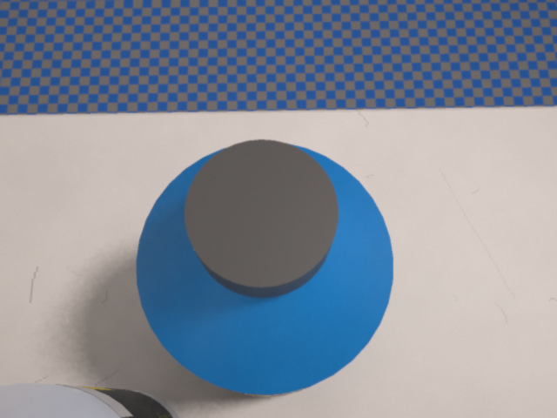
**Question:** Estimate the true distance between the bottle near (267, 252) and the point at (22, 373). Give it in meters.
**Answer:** 0.182

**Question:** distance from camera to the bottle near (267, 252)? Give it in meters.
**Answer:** 0.120

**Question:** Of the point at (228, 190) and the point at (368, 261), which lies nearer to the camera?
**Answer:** point at (228, 190)

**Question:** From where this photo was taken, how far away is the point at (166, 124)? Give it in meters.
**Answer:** 0.290

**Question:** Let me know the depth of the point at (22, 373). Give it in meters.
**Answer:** 0.257

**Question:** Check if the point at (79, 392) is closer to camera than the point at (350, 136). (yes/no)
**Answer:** Yes.

